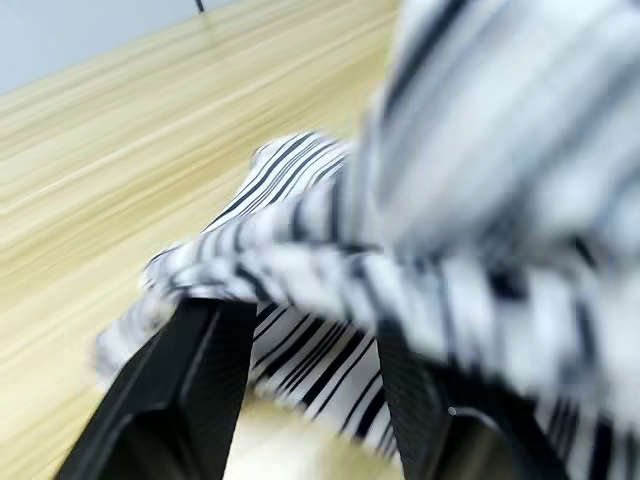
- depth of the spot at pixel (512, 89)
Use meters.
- around 0.05 meters
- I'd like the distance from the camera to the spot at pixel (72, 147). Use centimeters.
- around 32 centimeters
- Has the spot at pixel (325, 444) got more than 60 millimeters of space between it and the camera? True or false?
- true
